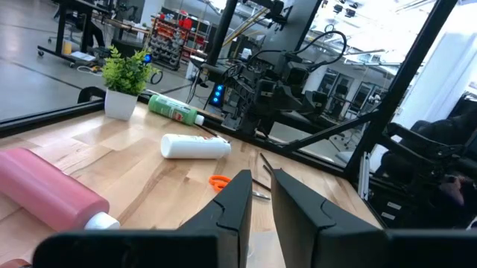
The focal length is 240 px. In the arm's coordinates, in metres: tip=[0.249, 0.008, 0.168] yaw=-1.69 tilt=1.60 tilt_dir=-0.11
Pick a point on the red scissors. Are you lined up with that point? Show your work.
Red scissors: pixel (219, 181)
Where the gripper would land, going straight down: below the picture
Gap right in the picture: about 0.013 m
Gap up in the picture: about 0.328 m
Picture right, in the arm's axes = (cos(yaw), sin(yaw)) = (cos(-1.69), sin(-1.69)) = (-0.119, -0.993)
Picture up, in the arm's axes = (-sin(yaw), cos(yaw)) = (0.993, -0.119)
Move = gap right * picture right + gap up * picture up = 0.013 * (-0.119, -0.993) + 0.328 * (0.993, -0.119) = (0.324, -0.052) m
New position = tip + move = (0.249, 0.008) + (0.324, -0.052) = (0.573, -0.044) m
Distance to move = sqrt(0.324^2 + (-0.052)^2) = 0.328 m
Lined up (within 0.02 m)? 0.328 >= 0.02, so no
